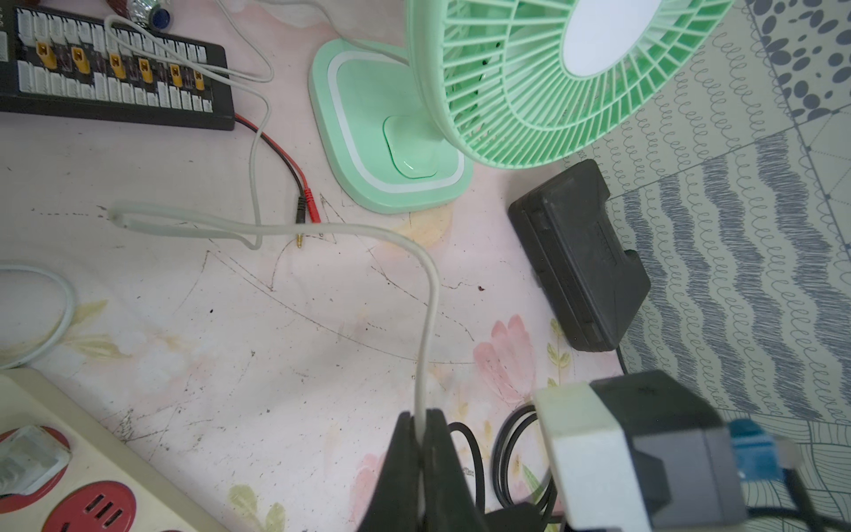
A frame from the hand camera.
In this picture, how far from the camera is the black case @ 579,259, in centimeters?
40.9 cm.
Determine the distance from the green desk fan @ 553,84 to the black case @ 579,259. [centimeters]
27.6 cm.
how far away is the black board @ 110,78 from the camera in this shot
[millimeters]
219 mm.
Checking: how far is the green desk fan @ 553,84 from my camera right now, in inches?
7.5 in.
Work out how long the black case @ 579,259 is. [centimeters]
23.2 cm.
